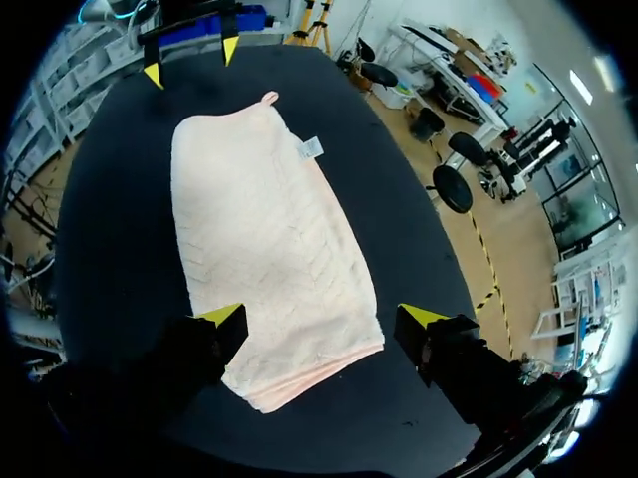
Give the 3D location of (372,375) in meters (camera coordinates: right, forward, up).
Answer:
(0.058, 0.206, -0.166)

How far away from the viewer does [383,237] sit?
11.00 inches

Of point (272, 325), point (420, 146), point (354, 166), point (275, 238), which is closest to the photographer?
point (272, 325)

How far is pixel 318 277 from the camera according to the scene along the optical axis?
0.218m

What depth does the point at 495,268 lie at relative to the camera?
1316mm

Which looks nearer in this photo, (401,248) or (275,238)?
(275,238)

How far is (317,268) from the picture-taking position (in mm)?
222

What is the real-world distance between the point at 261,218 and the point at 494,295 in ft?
5.936

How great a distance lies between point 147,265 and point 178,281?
5.5 cm

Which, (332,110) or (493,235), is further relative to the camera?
(493,235)

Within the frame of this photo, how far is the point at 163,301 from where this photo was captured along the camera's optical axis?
0.600 ft

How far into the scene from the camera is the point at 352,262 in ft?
0.820

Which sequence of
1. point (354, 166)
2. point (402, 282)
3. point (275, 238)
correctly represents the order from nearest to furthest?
point (275, 238) → point (402, 282) → point (354, 166)

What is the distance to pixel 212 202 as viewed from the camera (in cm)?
20.9

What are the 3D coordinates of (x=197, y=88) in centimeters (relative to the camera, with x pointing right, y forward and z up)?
(-26.5, 29.7, 31.3)

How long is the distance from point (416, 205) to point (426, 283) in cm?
12.7

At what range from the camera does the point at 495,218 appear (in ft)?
5.094

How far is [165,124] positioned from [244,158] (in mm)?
208

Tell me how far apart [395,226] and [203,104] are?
1.307 ft

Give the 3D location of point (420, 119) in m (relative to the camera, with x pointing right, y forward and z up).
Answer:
(0.784, 1.393, 0.955)

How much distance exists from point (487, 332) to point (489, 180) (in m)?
1.540

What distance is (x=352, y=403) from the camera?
0.188m

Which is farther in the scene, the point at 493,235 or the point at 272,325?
the point at 493,235
